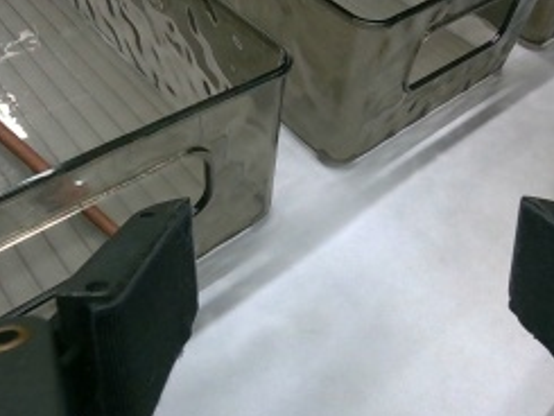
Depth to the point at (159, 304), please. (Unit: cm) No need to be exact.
~8cm.
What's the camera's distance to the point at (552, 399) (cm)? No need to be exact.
~17cm.
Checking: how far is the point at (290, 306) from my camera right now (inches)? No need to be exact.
~7in.
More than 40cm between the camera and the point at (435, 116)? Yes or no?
No.
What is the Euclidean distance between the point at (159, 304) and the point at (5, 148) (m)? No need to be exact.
~0.17m.
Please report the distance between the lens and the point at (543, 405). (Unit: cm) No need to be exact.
~17cm.
